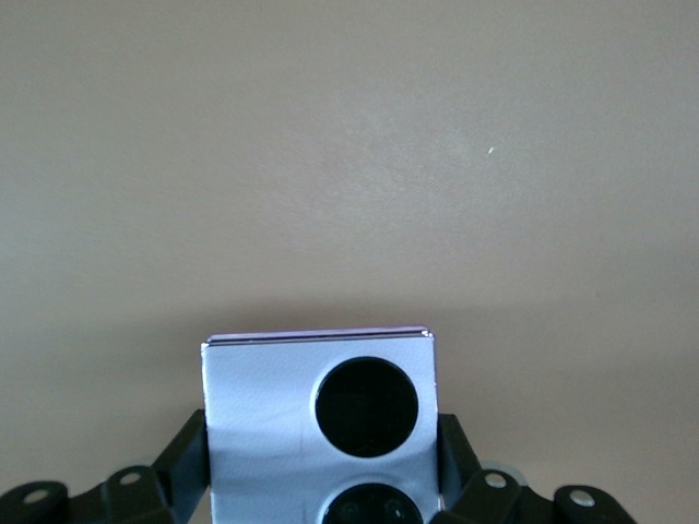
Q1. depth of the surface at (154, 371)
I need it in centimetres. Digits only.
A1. 22.9

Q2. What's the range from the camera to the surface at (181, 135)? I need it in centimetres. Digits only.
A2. 22.5

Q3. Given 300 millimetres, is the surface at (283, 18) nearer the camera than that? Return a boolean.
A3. True

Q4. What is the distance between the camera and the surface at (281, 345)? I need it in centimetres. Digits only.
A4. 13.0

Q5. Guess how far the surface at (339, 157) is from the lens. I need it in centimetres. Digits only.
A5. 22.8

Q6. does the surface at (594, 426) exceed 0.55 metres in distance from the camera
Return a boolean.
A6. False

